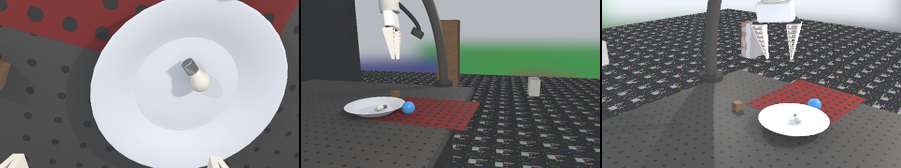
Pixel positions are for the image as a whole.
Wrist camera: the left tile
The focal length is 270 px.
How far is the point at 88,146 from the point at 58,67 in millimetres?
99

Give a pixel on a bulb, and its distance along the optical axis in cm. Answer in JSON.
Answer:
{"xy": [196, 76], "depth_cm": 24.4}

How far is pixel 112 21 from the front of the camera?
0.234 metres

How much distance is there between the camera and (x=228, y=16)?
226mm

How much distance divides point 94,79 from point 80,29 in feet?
0.150

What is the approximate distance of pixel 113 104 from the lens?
0.257 m

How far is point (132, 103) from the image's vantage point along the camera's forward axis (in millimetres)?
268

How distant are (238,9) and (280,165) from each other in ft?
0.760

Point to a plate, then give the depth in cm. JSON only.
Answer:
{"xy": [160, 92], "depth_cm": 26.8}

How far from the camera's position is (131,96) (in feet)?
0.868

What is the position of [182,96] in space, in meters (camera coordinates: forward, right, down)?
(0.273, 0.034, 0.013)

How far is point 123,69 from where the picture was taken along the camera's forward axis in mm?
245

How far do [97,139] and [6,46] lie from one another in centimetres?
13.0

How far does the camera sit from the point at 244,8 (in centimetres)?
21.8

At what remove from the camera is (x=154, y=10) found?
211 millimetres

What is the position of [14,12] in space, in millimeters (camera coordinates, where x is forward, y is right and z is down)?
(222, -112, -59)
